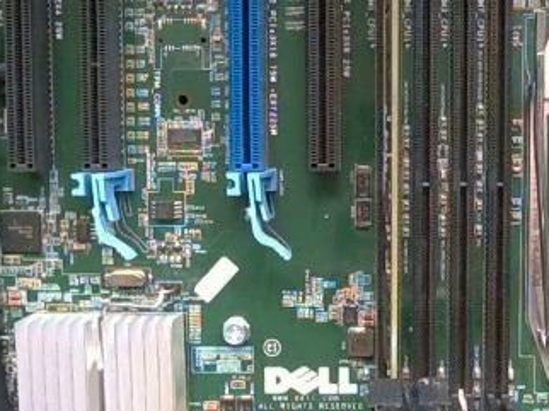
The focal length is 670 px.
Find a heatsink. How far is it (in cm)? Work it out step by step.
Pixel: (103, 377)
Edge pixels: (17, 391), (184, 387)
Apparent span = √((184 − 17)² + (391 − 387)²) = 167 px
Actual span ≈ 4.5 cm
Depth = focal length × actual span ÷ apparent span = 670 × 4.5 ÷ 167 = 18.1 cm
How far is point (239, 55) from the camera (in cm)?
18.0
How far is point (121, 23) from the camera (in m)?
0.187
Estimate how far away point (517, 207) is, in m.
0.188
